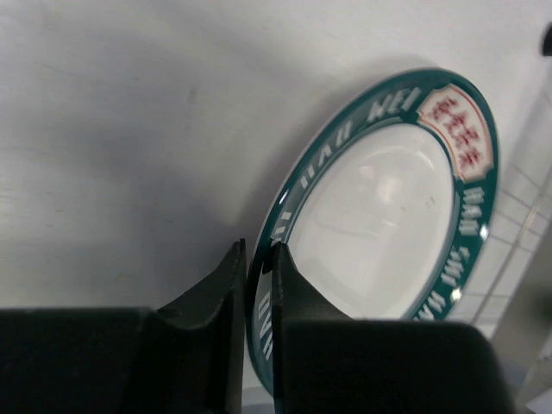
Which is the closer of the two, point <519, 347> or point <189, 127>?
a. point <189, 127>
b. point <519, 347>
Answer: a. point <189, 127>
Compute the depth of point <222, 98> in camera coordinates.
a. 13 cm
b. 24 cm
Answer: a. 13 cm
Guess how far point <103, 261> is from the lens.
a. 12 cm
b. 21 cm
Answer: a. 12 cm
